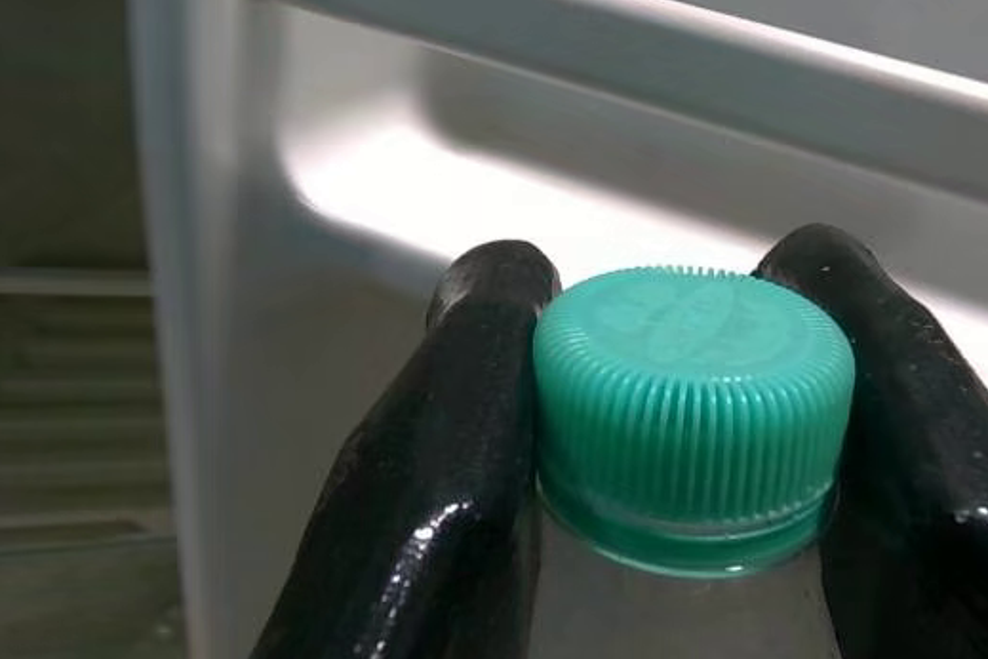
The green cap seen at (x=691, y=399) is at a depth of 0.061 m.
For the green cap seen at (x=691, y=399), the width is 0.027 m.
